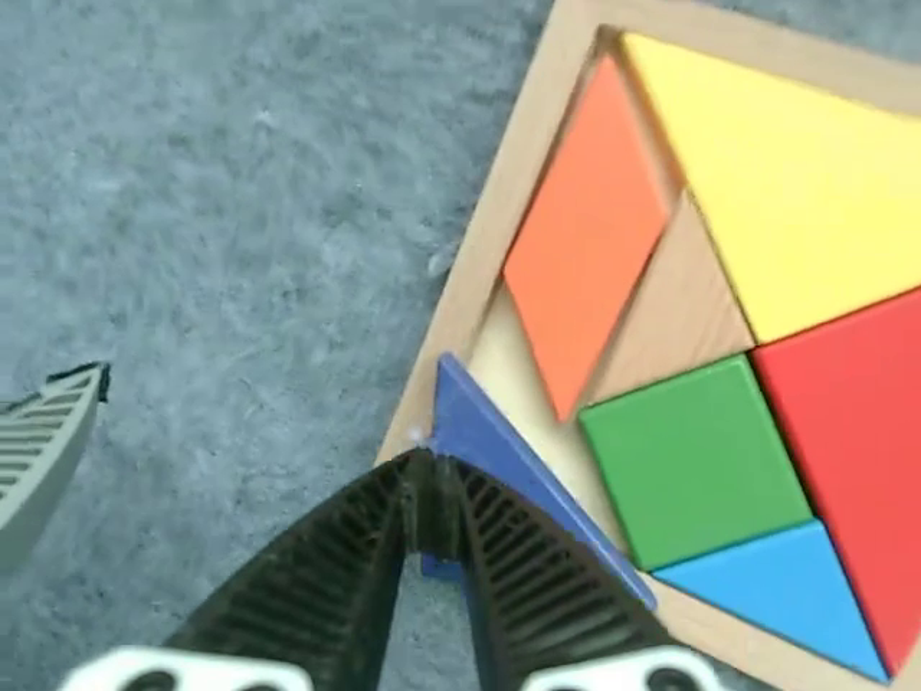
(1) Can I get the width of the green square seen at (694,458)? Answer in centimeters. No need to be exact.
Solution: 3
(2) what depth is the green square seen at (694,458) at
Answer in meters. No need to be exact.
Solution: 0.13
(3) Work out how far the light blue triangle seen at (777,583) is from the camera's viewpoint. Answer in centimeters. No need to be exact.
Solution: 12
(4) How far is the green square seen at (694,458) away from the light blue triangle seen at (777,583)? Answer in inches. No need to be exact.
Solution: 1
